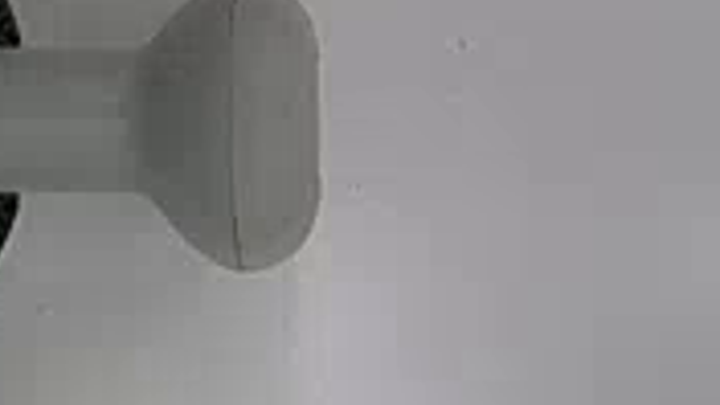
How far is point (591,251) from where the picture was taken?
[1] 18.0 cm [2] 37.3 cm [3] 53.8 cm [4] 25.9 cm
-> [2]
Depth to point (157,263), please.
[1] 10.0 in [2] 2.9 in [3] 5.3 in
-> [1]
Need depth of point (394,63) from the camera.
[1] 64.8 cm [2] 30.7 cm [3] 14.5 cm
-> [2]
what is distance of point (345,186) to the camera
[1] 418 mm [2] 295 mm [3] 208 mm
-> [2]
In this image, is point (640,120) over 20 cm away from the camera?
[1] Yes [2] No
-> [1]
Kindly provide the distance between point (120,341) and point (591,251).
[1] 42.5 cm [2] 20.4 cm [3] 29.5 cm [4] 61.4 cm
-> [2]
